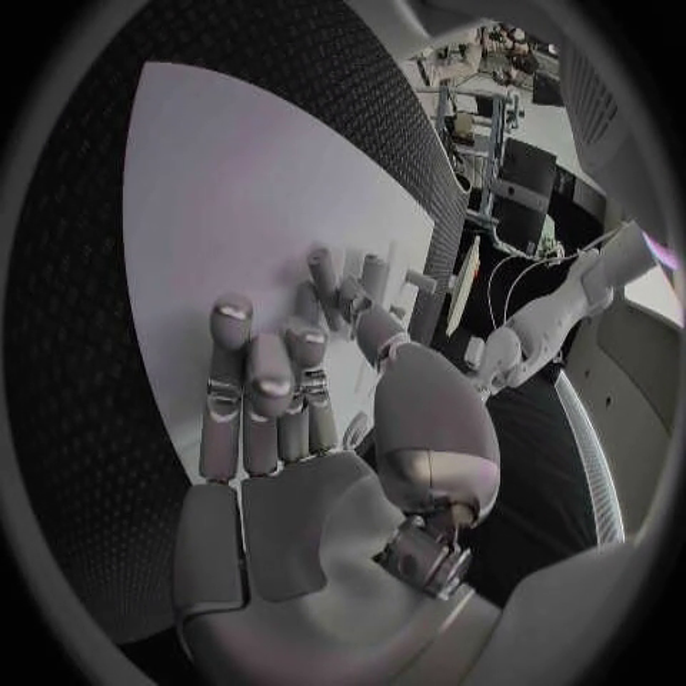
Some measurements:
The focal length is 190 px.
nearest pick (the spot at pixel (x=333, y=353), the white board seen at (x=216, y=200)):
the white board seen at (x=216, y=200)
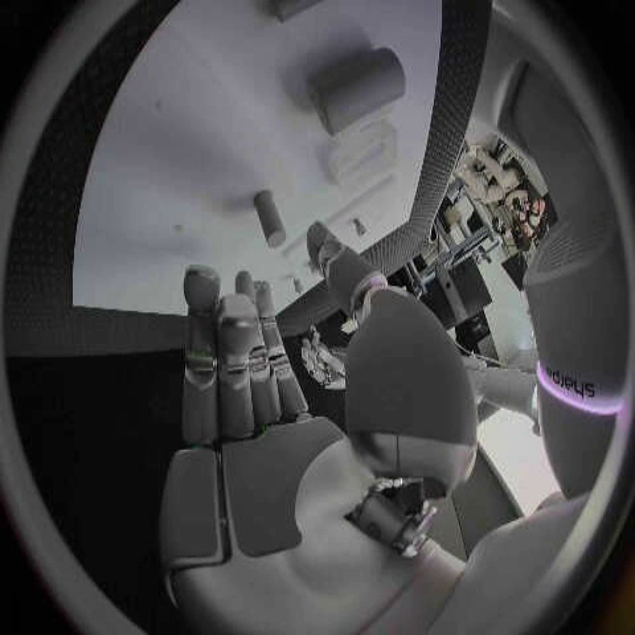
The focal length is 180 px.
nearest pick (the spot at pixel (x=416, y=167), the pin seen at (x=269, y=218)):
the pin seen at (x=269, y=218)
